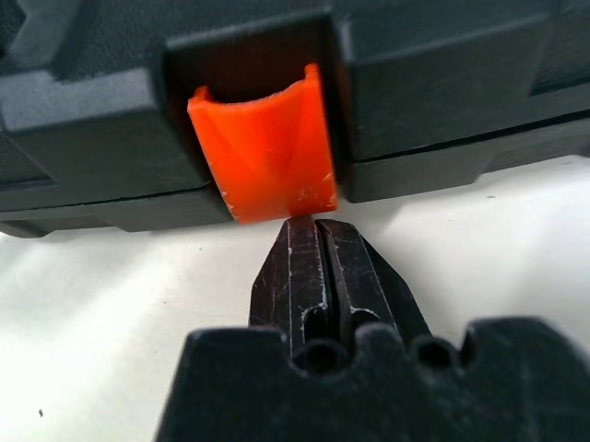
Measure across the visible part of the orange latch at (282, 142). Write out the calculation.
Actual size ≈ 2.7 cm
Opposite edges: (204, 155), (328, 136)
Apparent size = √((328 − 204)² + (155 − 136)²) = 125 px
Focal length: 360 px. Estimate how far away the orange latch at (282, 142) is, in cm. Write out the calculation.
Distance = focal length × actual size / apparent size = 360 × 2.7 / 125 = 7.8 cm
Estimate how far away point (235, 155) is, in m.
0.078
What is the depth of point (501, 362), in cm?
5.3
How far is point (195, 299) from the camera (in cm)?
10.5
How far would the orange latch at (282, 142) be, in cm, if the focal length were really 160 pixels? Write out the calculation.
Distance = focal length × actual size / apparent size = 160 × 2.7 / 125 = 3.5 cm
